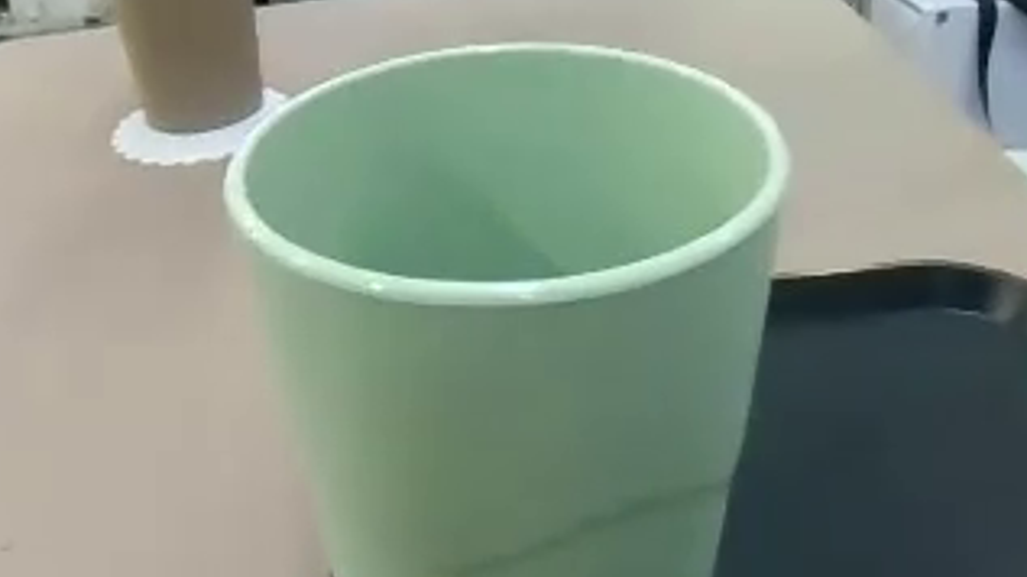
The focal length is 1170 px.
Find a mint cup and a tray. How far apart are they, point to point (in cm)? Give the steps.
Mint cup: pixel (513, 244), depth: about 22.5 cm
Tray: pixel (967, 523), depth: about 30.9 cm
Gap in the image plane: about 16.0 cm
Depth gap = 30.9 - 22.5 = 8.4 cm
Straight-line distance = sqrt(gap in the image plane^2 + depth gap^2) = sqrt(16.0^2 + 8.4^2) = 18.1 cm
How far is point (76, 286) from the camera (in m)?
0.47
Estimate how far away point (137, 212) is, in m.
0.53
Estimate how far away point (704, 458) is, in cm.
17.0
